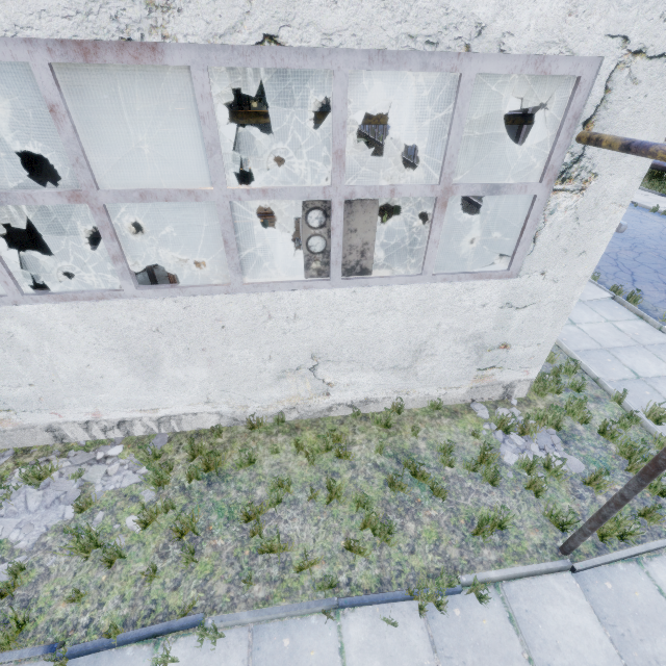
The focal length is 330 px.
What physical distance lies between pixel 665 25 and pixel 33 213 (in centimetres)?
1150

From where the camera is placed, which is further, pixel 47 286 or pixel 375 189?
pixel 47 286

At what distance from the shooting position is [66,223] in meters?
8.22

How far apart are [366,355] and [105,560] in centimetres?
433

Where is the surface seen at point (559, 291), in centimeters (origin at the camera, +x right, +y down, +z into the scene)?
(348, -63, 512)

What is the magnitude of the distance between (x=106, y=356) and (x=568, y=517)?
7.00 meters

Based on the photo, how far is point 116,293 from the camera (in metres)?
4.20

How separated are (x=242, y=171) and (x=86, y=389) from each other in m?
14.5

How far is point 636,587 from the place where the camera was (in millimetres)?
4152

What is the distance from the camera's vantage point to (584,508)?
4.92 metres

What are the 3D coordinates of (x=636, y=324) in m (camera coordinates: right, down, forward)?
(7.96, -0.23, 8.74)

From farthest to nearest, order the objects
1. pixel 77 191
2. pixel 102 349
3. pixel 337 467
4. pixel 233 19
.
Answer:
pixel 337 467
pixel 102 349
pixel 77 191
pixel 233 19

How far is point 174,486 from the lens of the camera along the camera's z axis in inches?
200

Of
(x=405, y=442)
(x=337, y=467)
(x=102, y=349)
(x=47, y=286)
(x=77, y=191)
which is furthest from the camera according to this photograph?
(x=47, y=286)

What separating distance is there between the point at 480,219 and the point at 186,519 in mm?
7832

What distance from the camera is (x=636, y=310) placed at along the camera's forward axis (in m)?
9.08

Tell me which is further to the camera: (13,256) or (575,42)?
(13,256)

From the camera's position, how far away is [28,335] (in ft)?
14.3

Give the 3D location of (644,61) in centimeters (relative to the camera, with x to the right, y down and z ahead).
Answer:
(321, -279, 343)

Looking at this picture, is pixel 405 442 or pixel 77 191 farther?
pixel 405 442

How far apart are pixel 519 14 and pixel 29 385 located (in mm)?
7361

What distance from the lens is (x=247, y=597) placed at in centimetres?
400

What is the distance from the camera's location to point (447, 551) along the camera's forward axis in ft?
14.6
